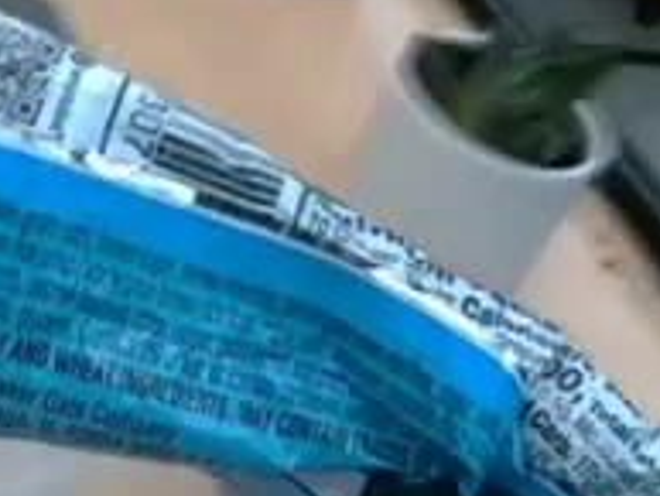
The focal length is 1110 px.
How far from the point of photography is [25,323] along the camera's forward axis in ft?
0.327

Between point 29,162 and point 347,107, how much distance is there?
365mm

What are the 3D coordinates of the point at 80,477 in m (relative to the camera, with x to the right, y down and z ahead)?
(-0.064, 0.059, 0.282)

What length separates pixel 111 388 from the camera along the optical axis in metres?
0.102

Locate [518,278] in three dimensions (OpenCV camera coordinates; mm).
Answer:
(63, 11, 372)

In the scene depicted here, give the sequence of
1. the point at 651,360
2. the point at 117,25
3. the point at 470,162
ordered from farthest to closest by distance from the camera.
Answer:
the point at 117,25 > the point at 651,360 > the point at 470,162

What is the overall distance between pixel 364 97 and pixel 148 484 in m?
0.230

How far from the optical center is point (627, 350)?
40.3cm

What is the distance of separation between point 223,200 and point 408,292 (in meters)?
0.019

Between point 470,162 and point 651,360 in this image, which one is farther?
point 651,360

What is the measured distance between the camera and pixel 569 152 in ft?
1.154

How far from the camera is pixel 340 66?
483mm

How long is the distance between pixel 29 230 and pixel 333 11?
433mm

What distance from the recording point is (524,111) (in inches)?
13.42

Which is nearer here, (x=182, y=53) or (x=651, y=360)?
(x=651, y=360)

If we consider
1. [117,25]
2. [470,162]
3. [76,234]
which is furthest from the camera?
[117,25]

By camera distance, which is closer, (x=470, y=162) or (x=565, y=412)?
(x=565, y=412)

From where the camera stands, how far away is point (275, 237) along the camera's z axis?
0.339 feet

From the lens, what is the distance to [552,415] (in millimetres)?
109

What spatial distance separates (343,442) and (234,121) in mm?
329

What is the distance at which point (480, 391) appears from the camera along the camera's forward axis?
0.346 ft

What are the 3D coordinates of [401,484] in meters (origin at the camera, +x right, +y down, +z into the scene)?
(0.007, 0.022, 0.104)
